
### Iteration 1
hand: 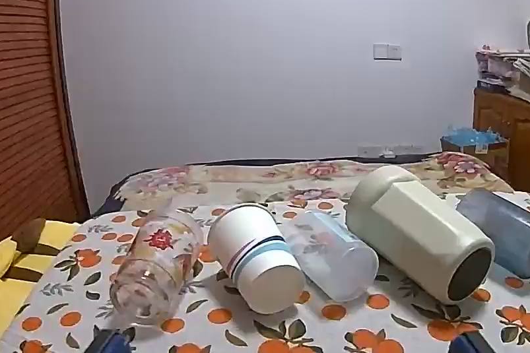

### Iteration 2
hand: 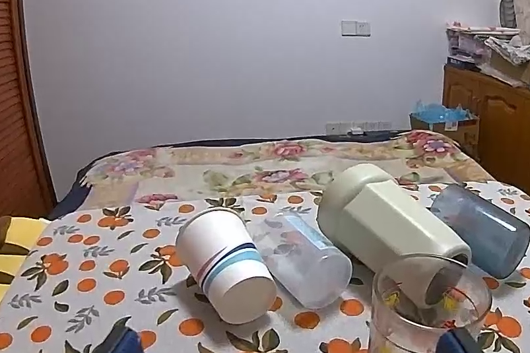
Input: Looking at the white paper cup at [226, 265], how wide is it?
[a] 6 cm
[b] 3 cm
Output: [a] 6 cm
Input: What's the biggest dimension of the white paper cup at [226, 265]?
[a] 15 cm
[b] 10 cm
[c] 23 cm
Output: [b] 10 cm
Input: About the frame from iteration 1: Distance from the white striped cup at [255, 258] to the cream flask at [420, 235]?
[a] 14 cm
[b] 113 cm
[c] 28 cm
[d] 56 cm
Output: [a] 14 cm
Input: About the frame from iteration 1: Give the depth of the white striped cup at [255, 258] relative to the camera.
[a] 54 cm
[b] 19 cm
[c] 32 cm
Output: [c] 32 cm
